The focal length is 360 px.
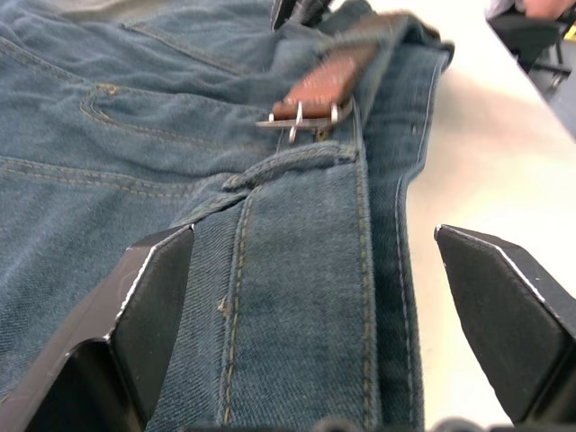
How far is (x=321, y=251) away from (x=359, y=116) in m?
0.07

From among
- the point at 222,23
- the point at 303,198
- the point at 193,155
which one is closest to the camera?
the point at 303,198

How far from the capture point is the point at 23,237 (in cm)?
13.9

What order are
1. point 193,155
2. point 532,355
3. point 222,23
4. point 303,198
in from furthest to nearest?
point 222,23, point 193,155, point 303,198, point 532,355

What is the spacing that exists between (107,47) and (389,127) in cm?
17.9

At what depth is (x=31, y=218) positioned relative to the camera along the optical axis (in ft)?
0.47

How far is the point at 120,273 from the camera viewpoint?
2.68 inches

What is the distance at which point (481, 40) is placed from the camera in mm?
340

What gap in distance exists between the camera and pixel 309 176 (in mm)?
134

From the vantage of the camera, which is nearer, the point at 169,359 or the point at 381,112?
the point at 169,359

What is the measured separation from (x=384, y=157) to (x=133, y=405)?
13.9cm

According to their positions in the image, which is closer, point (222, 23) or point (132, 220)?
point (132, 220)

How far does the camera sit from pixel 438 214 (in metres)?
0.17

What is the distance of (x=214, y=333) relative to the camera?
106 millimetres

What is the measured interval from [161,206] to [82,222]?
0.03m

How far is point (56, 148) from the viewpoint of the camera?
16.7 cm

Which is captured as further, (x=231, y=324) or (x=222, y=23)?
(x=222, y=23)

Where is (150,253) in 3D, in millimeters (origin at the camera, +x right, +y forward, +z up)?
(-28, 73, -8)

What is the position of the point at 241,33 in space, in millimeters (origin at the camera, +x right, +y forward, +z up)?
(-31, 241, 125)

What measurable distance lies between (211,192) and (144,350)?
9.2 centimetres

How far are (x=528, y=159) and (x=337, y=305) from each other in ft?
0.60

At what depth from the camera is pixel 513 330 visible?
2.63 inches

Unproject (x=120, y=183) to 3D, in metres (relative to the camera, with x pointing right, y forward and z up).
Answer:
(-0.074, 0.157, 0.015)
